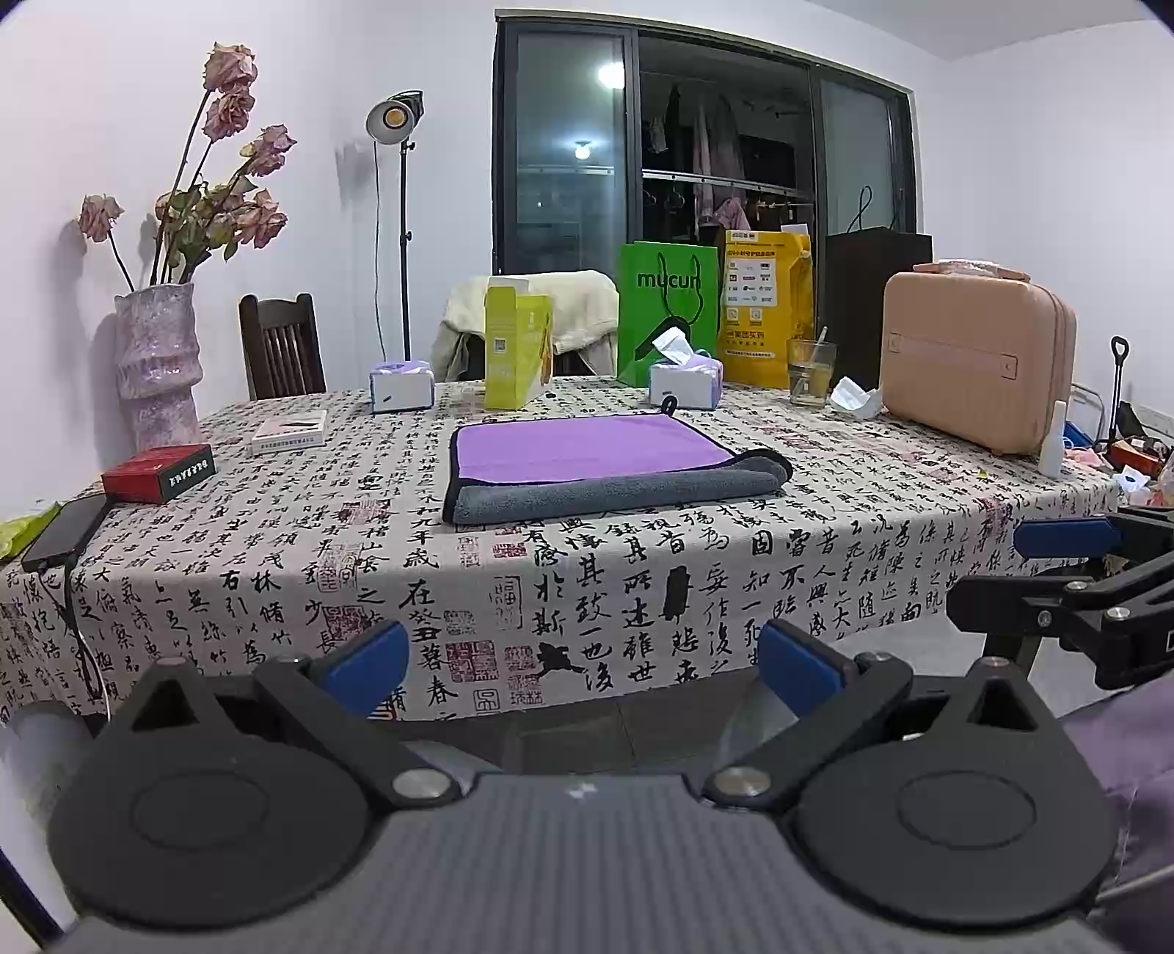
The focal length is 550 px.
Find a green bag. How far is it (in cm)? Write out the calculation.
Location: (666, 282)
Edges: (619, 313), (717, 317)
Span in pixels = √((717 - 619)² + (317 - 313)²) = 98 px
Actual span ≈ 18.5 cm
Distance = focal length · actual span / span in pixels = 550 · 18.5 / 98 = 103.8 cm
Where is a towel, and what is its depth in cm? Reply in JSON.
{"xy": [585, 299], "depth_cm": 172.4}
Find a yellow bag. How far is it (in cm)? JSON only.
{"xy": [768, 296], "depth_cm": 96.3}
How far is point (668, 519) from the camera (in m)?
0.416
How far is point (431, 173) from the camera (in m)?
1.938
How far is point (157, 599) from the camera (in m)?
0.316
